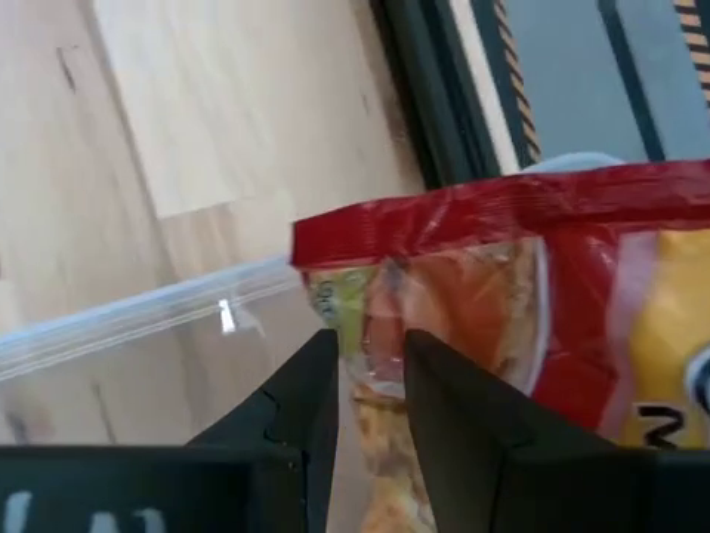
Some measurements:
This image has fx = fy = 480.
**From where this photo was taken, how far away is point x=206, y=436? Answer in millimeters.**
60 mm

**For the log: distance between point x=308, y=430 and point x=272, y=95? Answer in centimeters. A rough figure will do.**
12 cm

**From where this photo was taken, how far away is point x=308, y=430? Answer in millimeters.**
63 mm

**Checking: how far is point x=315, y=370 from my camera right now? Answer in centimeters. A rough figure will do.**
8 cm

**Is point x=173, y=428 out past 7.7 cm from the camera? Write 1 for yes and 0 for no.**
1

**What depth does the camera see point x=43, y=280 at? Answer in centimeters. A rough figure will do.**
12 cm

